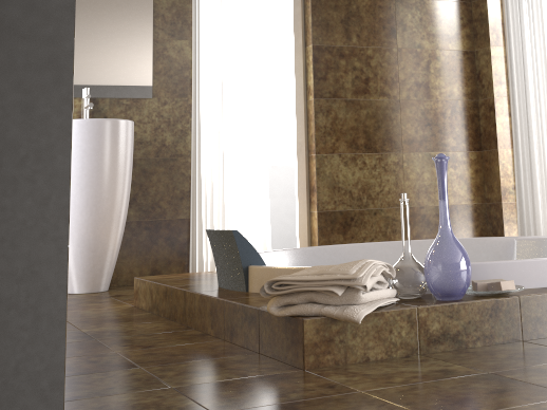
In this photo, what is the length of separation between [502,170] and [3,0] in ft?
16.5

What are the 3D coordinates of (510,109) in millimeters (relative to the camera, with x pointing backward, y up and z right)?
(-6245, 639, 1640)

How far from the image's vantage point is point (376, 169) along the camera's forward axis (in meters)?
6.10

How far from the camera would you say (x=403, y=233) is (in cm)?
280

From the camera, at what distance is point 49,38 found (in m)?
1.63

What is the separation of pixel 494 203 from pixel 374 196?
2.86 feet

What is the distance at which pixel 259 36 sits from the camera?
5778mm

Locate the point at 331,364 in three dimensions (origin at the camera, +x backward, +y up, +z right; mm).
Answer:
(-2485, -394, 153)

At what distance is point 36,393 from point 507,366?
118 cm

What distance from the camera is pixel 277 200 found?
8.61m

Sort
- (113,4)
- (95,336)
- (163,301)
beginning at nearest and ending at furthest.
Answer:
(95,336)
(163,301)
(113,4)

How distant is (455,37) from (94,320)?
3.54 metres

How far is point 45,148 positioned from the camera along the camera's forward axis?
5.36 ft

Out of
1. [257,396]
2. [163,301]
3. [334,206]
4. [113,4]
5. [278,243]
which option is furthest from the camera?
[278,243]

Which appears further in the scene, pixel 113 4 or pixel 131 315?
pixel 113 4

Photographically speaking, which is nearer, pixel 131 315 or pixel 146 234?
pixel 131 315

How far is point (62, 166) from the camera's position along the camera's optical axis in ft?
5.40

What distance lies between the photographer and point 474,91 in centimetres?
638

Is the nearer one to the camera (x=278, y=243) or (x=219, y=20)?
(x=219, y=20)

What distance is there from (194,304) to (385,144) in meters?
3.00

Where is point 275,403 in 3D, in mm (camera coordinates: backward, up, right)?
(-2088, -405, 10)

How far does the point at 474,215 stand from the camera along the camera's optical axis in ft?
20.9

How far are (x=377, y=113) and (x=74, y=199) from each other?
6.89 ft
